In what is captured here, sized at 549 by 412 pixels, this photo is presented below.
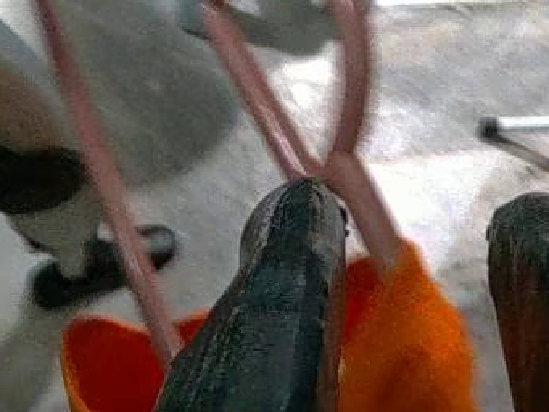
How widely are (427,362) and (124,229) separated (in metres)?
0.19

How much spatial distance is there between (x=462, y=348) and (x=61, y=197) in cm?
50.5

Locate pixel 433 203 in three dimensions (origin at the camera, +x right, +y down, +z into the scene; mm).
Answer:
(244, -3, 977)

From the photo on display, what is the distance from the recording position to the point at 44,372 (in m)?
0.87

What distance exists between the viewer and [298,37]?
108.4cm

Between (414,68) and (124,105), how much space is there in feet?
1.52

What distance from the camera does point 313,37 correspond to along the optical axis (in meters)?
1.09

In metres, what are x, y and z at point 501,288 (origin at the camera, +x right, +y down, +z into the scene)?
(0.034, 0.013, 0.095)

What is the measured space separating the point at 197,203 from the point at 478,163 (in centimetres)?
44.1

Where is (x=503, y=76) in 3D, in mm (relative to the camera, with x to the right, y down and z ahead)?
(390, -222, 1073)

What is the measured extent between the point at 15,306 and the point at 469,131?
70.7cm

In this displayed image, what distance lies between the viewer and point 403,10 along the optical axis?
111.5 cm

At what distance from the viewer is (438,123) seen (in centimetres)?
103.1

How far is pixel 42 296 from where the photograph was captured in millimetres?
883

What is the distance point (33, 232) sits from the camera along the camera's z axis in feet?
2.06

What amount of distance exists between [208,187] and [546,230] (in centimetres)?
91.0

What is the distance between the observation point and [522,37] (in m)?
1.11

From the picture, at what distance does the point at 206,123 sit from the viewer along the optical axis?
40.16 inches
